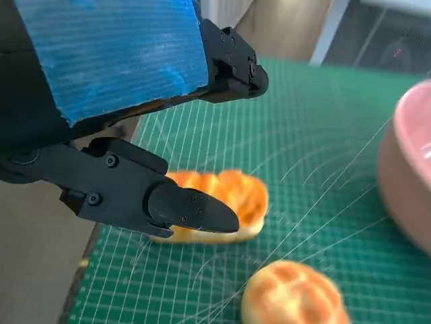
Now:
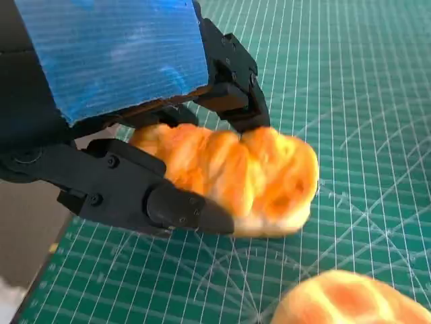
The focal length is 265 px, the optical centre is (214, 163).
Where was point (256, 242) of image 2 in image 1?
[230, 248]
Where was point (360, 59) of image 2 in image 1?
[290, 114]
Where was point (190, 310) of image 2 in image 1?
[191, 295]
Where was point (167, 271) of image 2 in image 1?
[172, 271]
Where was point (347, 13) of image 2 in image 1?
[284, 78]
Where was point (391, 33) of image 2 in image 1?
[313, 95]
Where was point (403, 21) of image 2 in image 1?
[321, 87]
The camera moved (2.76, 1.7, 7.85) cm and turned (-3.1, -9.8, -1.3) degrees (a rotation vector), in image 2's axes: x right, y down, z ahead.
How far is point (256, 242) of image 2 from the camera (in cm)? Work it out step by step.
Match in image 1: (230, 248)
Lens distortion: small
With the camera's turn undone = (230, 248) rotated by (3.1, 9.8, 1.3) degrees = (274, 235)
Disparity in x = 274 - 256 = 18 px
Pixels from centre = 274 - 214 = 60 px
Depth = (focal length * move right - pixels from centre * move ahead) / disparity = (265 * 2.76 - 60 * 7.85) / 18 = (731.4 - 471) / 18 = 260.4 / 18 = 14.5 cm
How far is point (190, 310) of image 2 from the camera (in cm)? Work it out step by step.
Match in image 1: (191, 295)
Lens distortion: small
With the camera's turn undone = (191, 295) rotated by (3.1, 9.8, 1.3) degrees = (234, 277)
Disparity in x = 234 - 190 = 44 px
Pixels from centre = 234 - 214 = 20 px
Depth = (focal length * move right - pixels from centre * move ahead) / disparity = (265 * 2.76 - 20 * 7.85) / 44 = (731.4 - 157) / 44 = 574.4 / 44 = 13.1 cm
